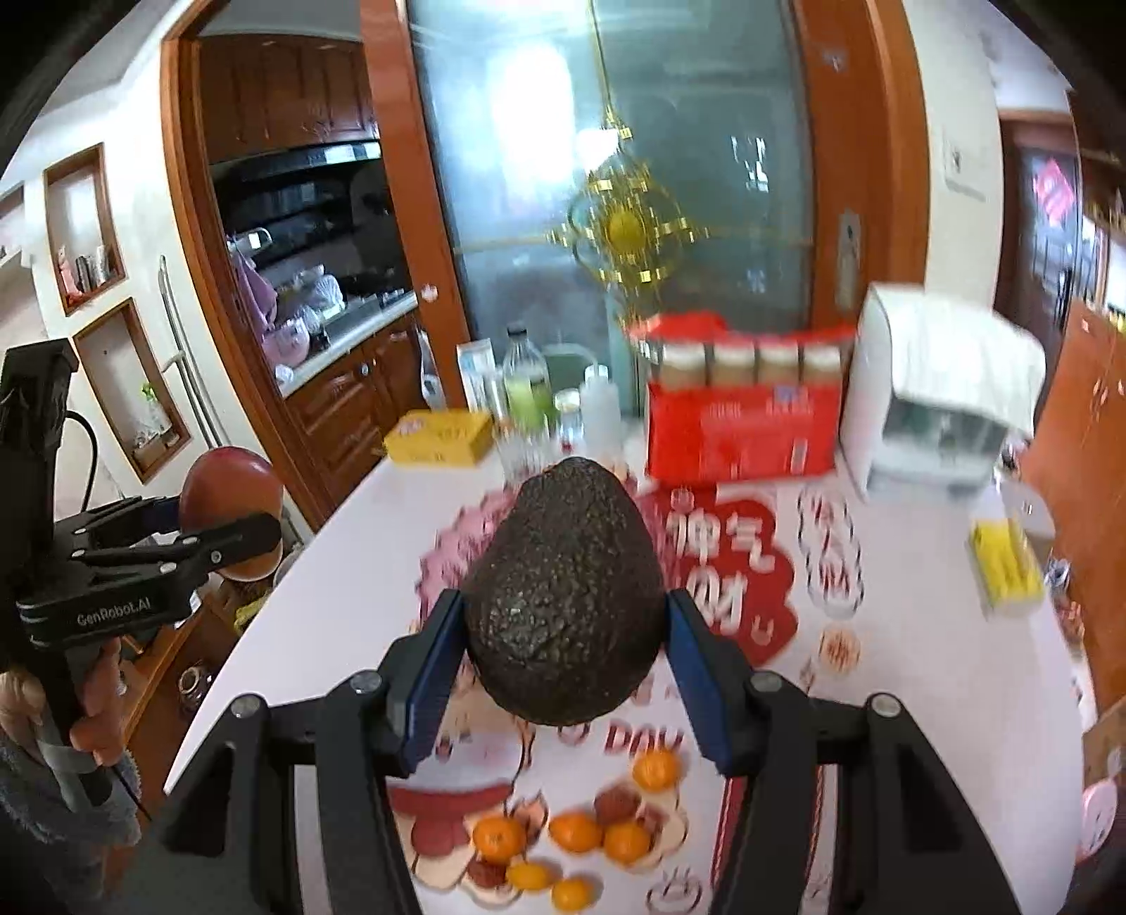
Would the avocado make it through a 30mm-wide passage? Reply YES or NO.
NO
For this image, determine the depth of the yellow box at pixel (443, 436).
Approx. 701mm
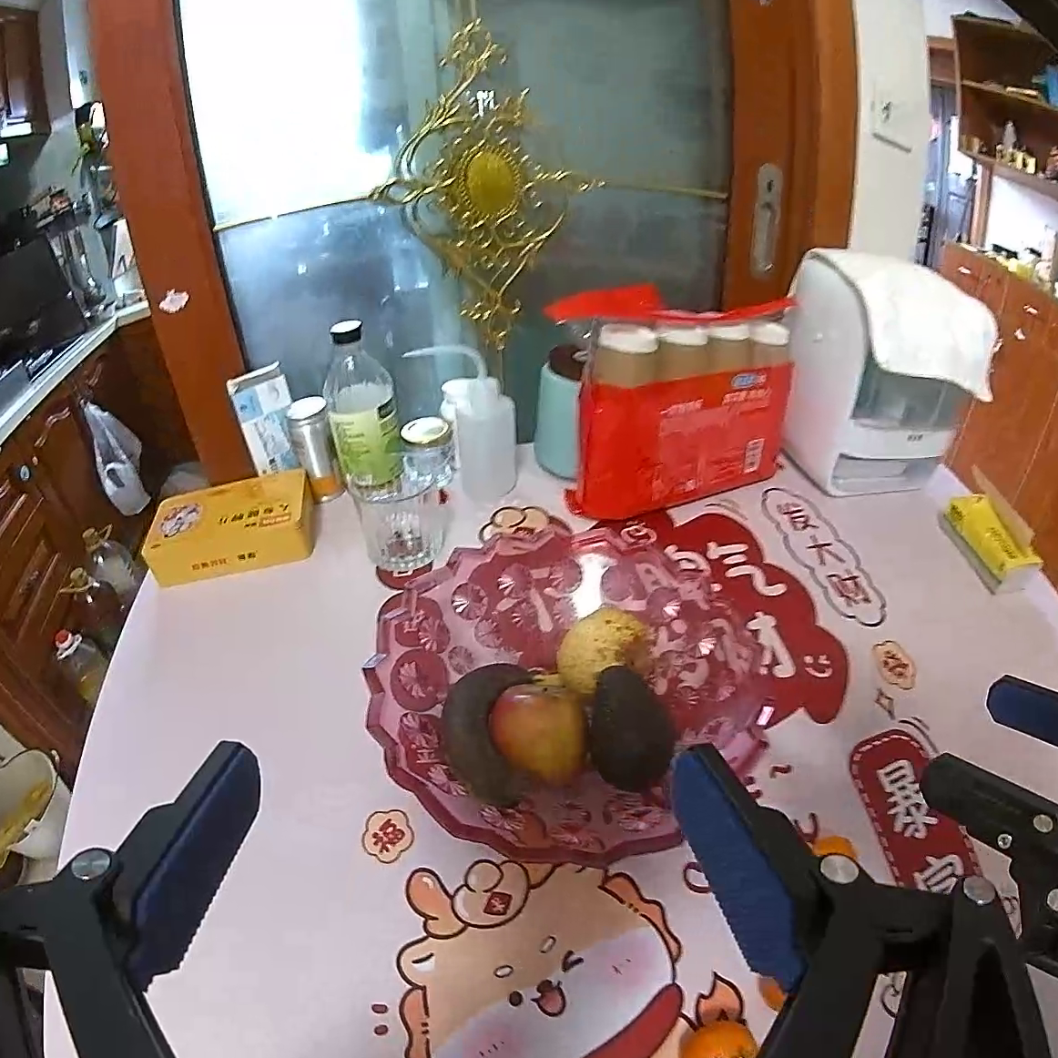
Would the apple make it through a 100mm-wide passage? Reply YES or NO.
YES
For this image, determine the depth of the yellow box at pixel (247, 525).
Approx. 534mm
